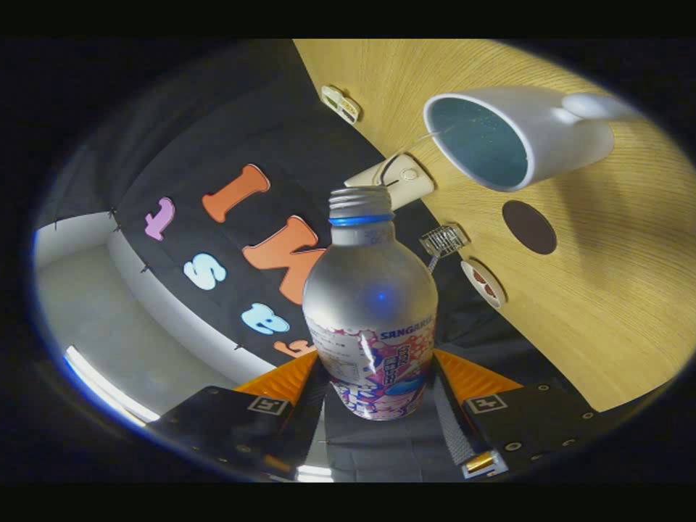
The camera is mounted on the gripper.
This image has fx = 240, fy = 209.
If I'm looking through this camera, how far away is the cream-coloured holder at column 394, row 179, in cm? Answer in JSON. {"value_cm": 44.7}
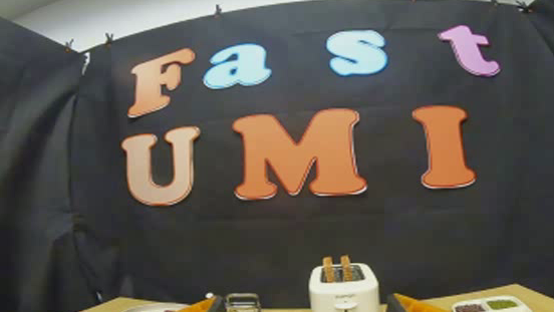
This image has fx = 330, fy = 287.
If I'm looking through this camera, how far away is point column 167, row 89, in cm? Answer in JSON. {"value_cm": 119.2}
